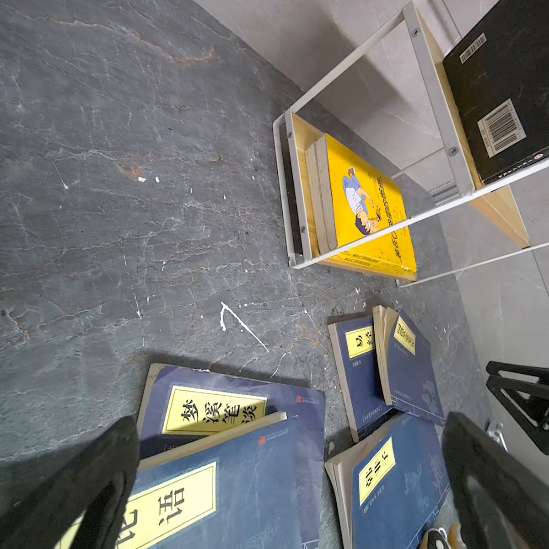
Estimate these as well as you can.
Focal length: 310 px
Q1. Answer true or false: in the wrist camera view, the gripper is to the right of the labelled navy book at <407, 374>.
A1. false

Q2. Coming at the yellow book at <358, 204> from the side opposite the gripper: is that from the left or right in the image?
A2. right

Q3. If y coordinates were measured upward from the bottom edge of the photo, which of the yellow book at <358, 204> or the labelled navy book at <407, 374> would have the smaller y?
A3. the labelled navy book

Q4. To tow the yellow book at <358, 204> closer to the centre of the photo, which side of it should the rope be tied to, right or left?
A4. left

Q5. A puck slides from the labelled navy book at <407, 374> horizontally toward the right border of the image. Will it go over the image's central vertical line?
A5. no

